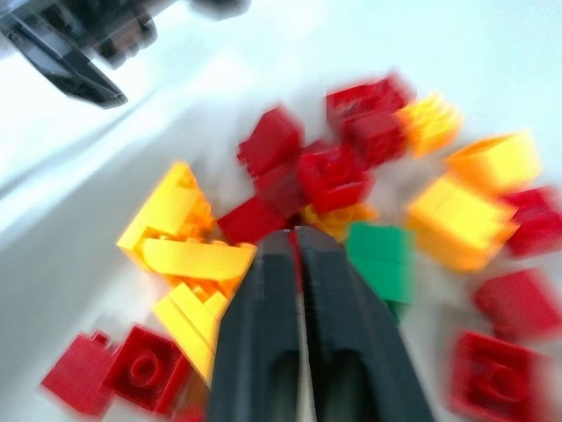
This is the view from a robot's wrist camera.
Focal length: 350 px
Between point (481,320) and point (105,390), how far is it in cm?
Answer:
around 15.8 centimeters
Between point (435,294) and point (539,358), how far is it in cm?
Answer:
around 4.3 centimeters
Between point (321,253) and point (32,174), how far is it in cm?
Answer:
around 26.4 centimeters
